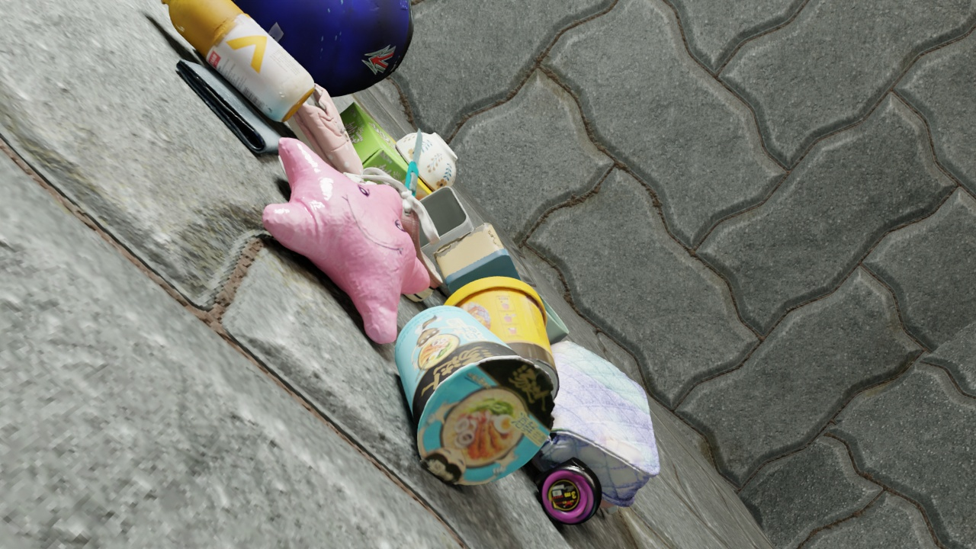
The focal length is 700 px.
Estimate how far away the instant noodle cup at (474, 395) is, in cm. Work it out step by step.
Opposite edges: (463, 309), (463, 485)
Physical size parallel to the image plane ≈ 13.9 cm
Size in pixels = 485 − 309 = 176 px
Depth = focal length × physical size ÷ size in pixels = 700 × 13.9 ÷ 176 = 55.3 cm
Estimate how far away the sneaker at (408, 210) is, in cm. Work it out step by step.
Opposite edges: (382, 169), (417, 302)
Physical size parallel to the image plane ≈ 14.9 cm
Size in pixels = √((417 − 382)² + (302 − 169)²) = 138 px
Depth = focal length × physical size ÷ size in pixels = 700 × 14.9 ÷ 138 = 75.6 cm
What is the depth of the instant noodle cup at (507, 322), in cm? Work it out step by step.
Opposite edges: (449, 296), (558, 389)
Physical size parallel to the image plane ≈ 14.8 cm
Size in pixels = √((558 − 449)² + (389 − 296)²) = 143 px
Depth = focal length × physical size ÷ size in pixels = 700 × 14.8 ÷ 143 = 72.4 cm
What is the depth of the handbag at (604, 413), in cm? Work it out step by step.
Opposite edges: (606, 359), (606, 502)
Physical size parallel to the image plane ≈ 15.8 cm
Size in pixels = 502 − 359 = 143 px
Depth = focal length × physical size ÷ size in pixels = 700 × 15.8 ÷ 143 = 77.3 cm
